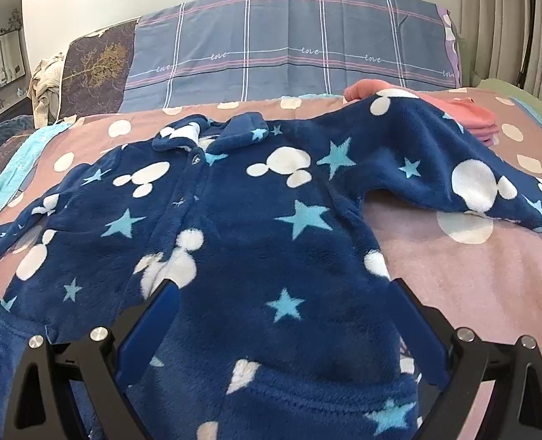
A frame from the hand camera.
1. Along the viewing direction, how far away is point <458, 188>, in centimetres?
Depth: 21.8 centimetres.
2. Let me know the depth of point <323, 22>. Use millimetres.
Depth: 786 millimetres.
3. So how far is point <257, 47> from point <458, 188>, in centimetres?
approx 91.2 centimetres
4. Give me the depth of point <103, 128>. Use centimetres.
Point <103, 128> sits about 63.5 centimetres away.
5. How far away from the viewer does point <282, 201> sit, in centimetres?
About 27.6 centimetres.
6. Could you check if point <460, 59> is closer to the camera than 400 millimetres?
nope
